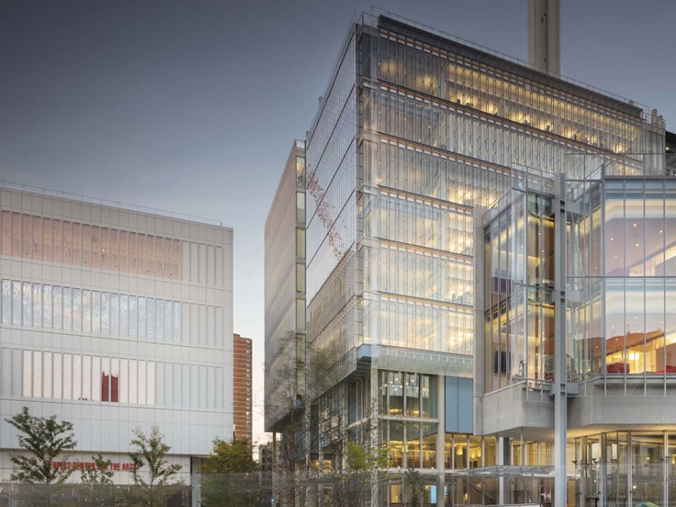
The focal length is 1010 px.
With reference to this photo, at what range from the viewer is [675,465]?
137 ft

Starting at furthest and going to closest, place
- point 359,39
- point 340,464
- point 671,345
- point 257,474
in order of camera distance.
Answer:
point 359,39 > point 340,464 > point 257,474 > point 671,345

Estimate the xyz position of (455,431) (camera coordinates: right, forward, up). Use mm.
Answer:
(9183, 77937, -13819)

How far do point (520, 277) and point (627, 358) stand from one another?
6708mm

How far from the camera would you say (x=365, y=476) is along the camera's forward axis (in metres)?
48.3

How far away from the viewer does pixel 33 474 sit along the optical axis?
209ft

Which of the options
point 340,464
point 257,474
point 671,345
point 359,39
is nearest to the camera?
point 671,345

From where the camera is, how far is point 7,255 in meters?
82.6

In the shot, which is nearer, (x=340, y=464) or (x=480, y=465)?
(x=340, y=464)

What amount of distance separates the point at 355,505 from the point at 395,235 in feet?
105

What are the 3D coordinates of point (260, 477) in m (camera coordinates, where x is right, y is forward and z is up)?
(-3.70, 50.37, -10.93)

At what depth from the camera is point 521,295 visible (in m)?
46.0

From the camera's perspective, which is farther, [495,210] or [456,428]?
[456,428]

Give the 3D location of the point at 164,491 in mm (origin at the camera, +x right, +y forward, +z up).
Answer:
(-9332, 56840, -12969)

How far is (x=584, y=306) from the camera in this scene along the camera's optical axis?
4379 centimetres

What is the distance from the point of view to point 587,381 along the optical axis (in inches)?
1697

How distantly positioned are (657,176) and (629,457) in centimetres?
1229

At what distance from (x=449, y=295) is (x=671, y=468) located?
37.1 metres

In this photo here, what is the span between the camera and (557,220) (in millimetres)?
44930

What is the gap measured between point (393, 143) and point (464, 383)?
63.8 ft

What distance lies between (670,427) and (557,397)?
4.98m

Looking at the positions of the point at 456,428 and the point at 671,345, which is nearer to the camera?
the point at 671,345

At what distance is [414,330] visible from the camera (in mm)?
76102
